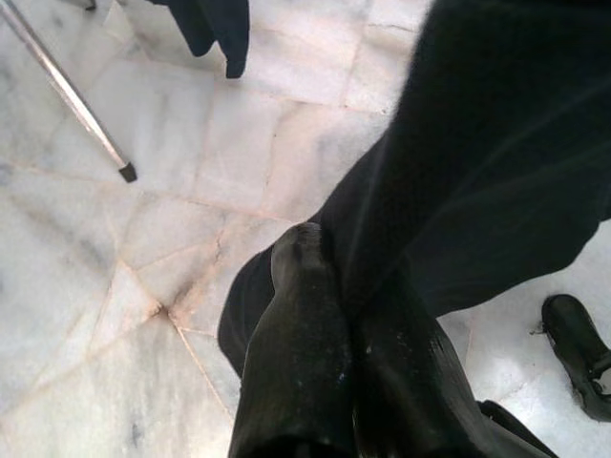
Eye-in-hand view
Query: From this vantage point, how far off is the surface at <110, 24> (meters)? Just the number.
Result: 0.871
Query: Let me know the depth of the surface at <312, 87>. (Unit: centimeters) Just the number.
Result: 77.4
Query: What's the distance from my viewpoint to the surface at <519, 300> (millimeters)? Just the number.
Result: 640
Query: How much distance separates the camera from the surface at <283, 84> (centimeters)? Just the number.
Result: 78.2
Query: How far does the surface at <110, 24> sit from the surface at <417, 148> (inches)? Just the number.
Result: 40.3
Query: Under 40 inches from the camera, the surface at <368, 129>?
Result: Yep
